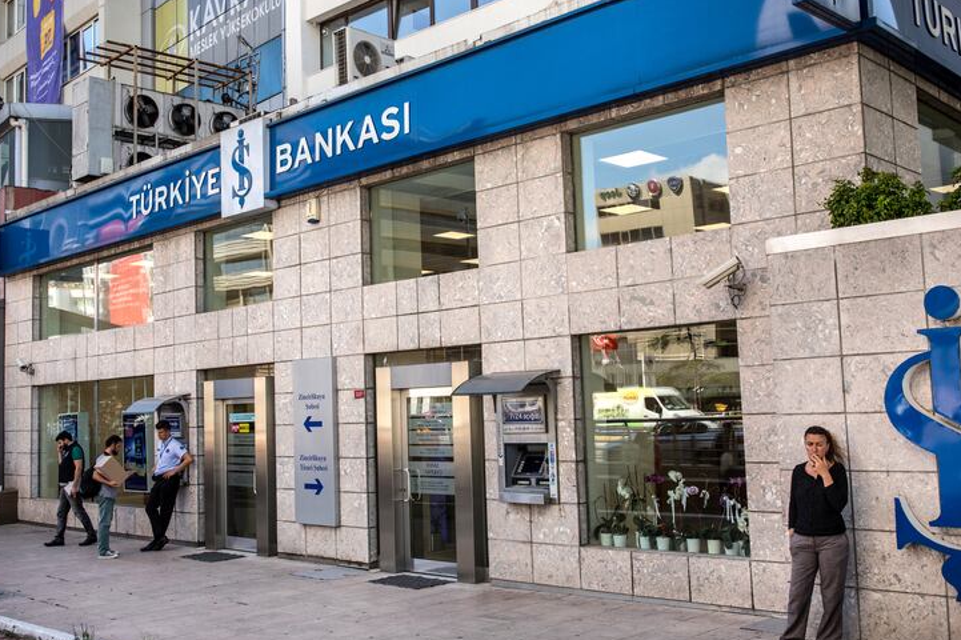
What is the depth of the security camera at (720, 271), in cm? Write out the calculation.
Edge pixels: (702, 287), (742, 260)
Actual size: about 39.6 cm
Apparent size = sqrt((742 - 702)^2 + (287 - 260)^2) = 48 px
Focal length: about 1020 px
Distance = focal length * actual size / apparent size = 1020 * 39.6 / 48 = 841.5 cm
